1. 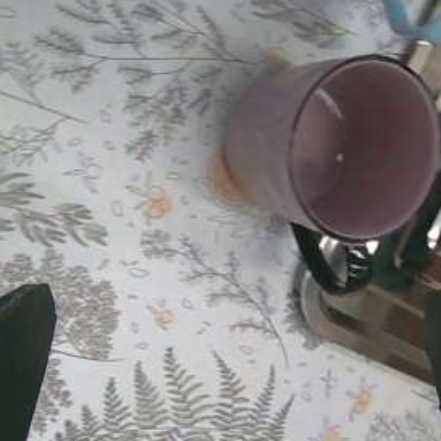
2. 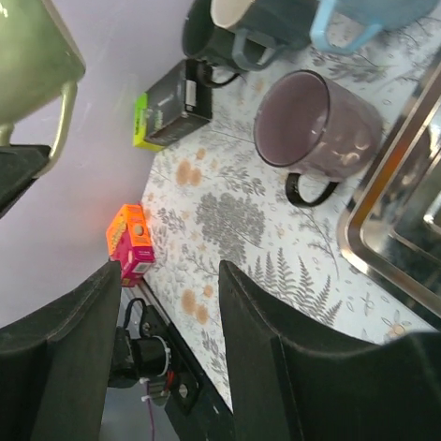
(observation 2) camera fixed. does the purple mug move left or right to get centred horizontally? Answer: left
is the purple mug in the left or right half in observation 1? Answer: right
